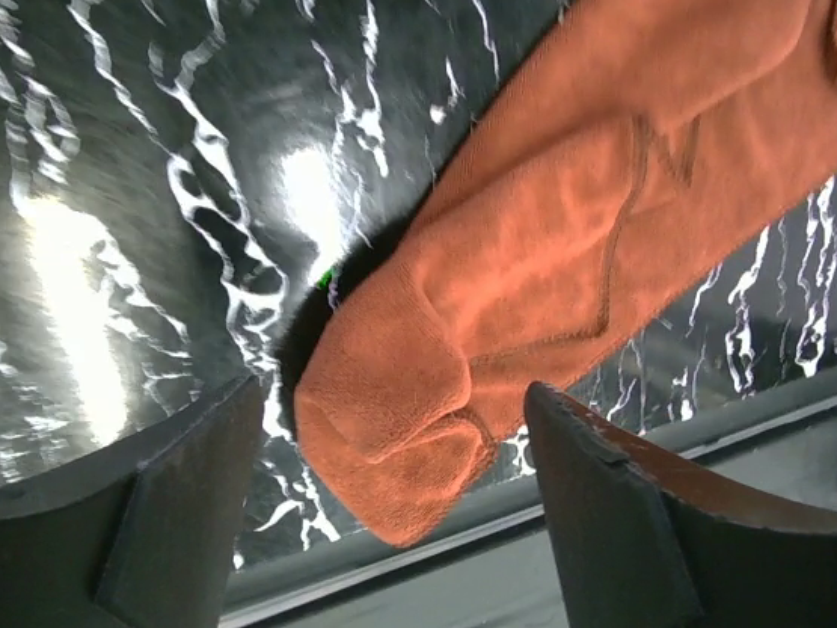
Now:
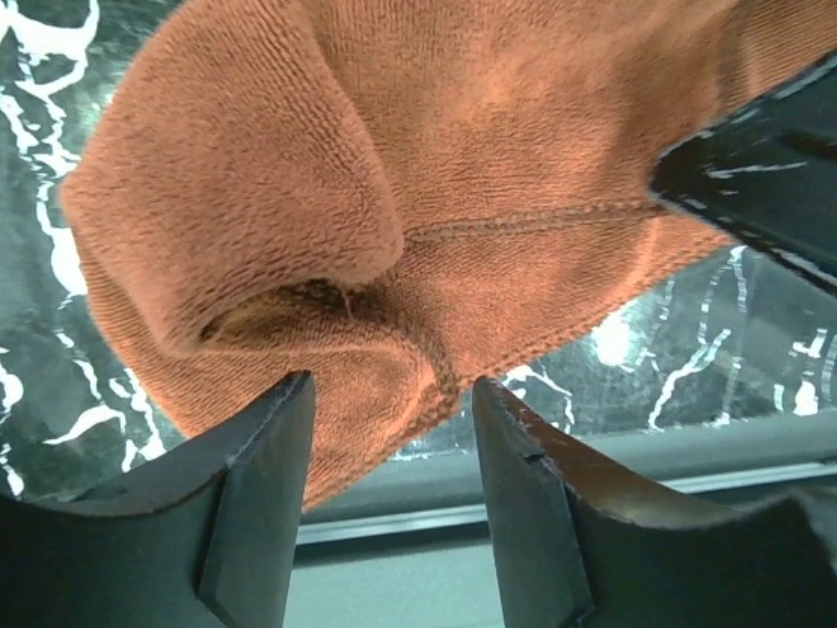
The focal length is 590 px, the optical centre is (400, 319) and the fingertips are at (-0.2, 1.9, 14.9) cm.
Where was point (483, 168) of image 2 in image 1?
[491, 326]
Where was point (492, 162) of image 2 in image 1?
[495, 323]
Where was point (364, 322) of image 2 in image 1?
[448, 419]
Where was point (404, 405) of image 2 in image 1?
[467, 461]
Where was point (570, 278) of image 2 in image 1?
[547, 372]
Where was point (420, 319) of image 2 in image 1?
[469, 410]
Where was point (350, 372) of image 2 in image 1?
[436, 450]
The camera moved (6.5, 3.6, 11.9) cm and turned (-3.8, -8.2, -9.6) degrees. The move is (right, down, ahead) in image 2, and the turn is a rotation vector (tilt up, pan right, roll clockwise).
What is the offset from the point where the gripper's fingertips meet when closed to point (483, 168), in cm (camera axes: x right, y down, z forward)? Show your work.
Same point in image 1: (491, 326)
Lens distortion: small
Without the rotation = (491, 326) rotated by (3.8, 8.2, 9.6) degrees = (580, 309)
Parallax in y = 309 - 168 = 141 px
Pixels from centre = 309 - 319 = -10 px
Depth = (focal length · move down - pixels from centre · move ahead) / parallax = (590 · 3.6 - (-10) · 11.9) / 141 = (2124 - (-119)) / 141 = 2243 / 141 = 15.9 cm
Right of the camera = (x - centre x) · depth / focal length = (483 - 400) · 15.9 / 590 = 2.2 cm
Down from the camera = (y - centre y) · depth / focal length = (168 - 319) · 15.9 / 590 = -4.1 cm
Offset = (right, down, depth) - fingertips = (2.2, -4.1, 15.9) - (-0.2, 1.9, 14.9) = (2.4, -6.0, 1.0) cm
Between the fingers? no
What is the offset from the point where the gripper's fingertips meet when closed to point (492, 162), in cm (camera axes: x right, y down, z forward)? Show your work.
Same point in image 1: (495, 323)
Lens distortion: small
Without the rotation = (495, 323) rotated by (3.8, 8.2, 9.6) degrees = (585, 307)
Parallax in y = 307 - 162 = 145 px
Pixels from centre = 307 - 319 = -12 px
Depth = (focal length · move down - pixels from centre · move ahead) / parallax = (590 · 3.6 - (-12) · 11.9) / 145 = (2124 - (-142.8)) / 145 = 2266.8 / 145 = 15.6 cm
Right of the camera = (x - centre x) · depth / focal length = (492 - 400) · 15.6 / 590 = 2.4 cm
Down from the camera = (y - centre y) · depth / focal length = (162 - 319) · 15.6 / 590 = -4.2 cm
Offset = (right, down, depth) - fingertips = (2.4, -4.2, 15.6) - (-0.2, 1.9, 14.9) = (2.6, -6.1, 0.7) cm
Between the fingers? no
